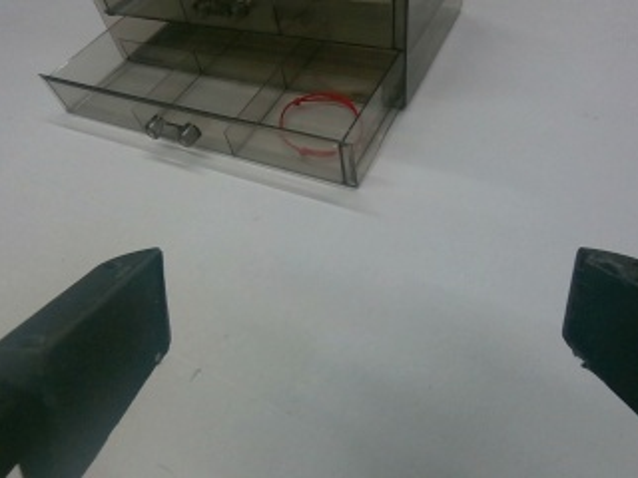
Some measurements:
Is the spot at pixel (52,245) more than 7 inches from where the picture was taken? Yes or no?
yes
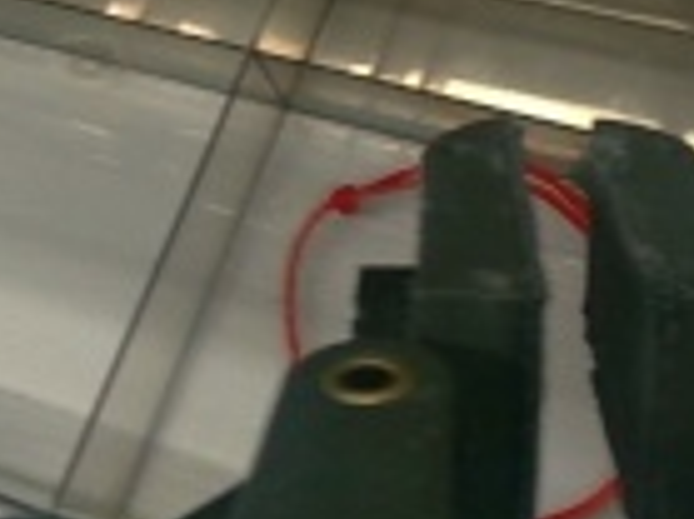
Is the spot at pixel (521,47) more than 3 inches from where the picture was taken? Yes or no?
yes
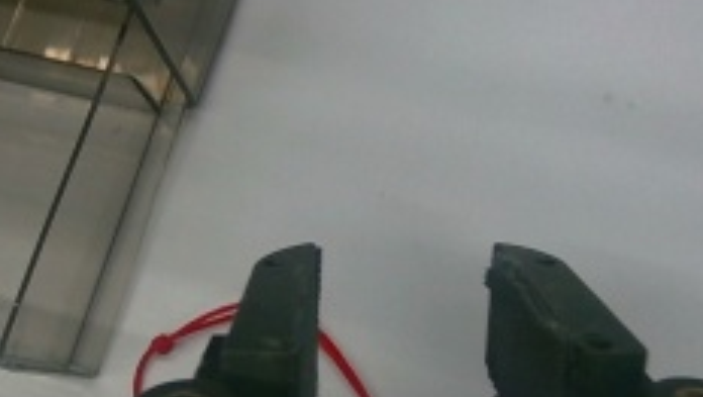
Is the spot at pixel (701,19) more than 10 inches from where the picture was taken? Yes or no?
no
